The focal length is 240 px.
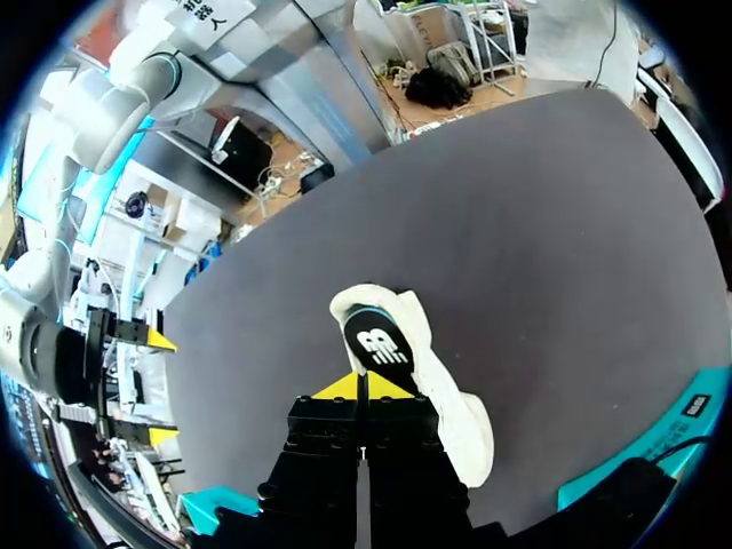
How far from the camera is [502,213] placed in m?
0.299

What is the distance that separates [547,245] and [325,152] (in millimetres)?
743

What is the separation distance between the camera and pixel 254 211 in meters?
1.870

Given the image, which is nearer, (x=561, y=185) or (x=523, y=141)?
(x=561, y=185)

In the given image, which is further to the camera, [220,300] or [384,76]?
[384,76]

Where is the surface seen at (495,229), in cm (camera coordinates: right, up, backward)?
(18.6, 7.2, -30.0)

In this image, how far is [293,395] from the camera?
1.216ft

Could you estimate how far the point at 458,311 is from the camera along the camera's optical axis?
0.975ft

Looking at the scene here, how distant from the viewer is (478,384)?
0.850 feet

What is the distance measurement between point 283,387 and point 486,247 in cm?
40.0

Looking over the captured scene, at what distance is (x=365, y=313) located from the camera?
0.245m

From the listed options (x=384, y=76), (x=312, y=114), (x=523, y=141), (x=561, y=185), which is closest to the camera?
(x=561, y=185)

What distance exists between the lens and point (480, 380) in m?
0.260

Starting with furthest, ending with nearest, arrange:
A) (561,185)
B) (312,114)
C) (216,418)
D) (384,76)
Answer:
(384,76) → (312,114) → (216,418) → (561,185)

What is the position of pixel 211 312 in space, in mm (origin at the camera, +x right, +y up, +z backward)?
(-402, -86, -542)

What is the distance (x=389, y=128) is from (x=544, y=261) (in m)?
0.742

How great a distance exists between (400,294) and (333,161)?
67.1 cm

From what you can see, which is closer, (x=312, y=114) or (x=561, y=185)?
(x=561, y=185)

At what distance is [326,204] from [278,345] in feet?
0.925

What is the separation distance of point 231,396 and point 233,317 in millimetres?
183

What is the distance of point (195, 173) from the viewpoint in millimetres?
1432

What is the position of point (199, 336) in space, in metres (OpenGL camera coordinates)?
(-0.457, -0.158, -0.548)

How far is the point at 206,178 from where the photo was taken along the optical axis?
5.065 feet
